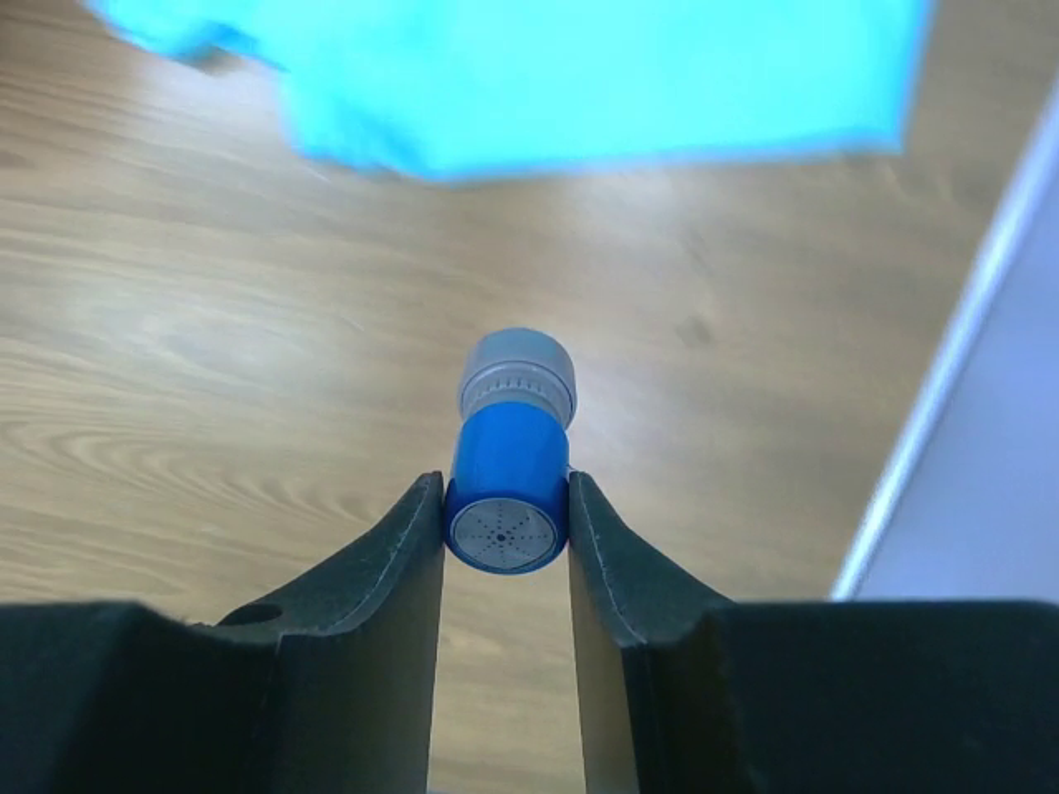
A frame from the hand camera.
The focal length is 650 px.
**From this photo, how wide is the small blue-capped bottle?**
The small blue-capped bottle: about 2.4 cm.

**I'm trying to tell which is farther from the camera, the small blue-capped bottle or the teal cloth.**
The teal cloth sits farther back.

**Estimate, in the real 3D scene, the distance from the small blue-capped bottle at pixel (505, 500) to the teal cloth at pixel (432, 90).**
Somewhere around 20.1 cm.

